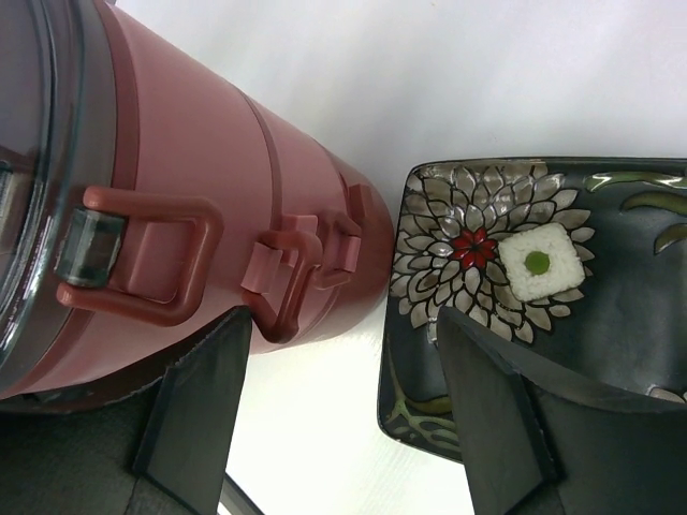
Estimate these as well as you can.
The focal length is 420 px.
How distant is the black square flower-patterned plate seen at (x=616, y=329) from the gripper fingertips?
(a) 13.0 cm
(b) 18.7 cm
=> (b) 18.7 cm
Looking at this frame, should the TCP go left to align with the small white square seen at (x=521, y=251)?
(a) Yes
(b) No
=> (b) No
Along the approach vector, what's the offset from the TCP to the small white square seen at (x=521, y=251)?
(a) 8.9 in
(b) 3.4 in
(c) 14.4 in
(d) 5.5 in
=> (b) 3.4 in
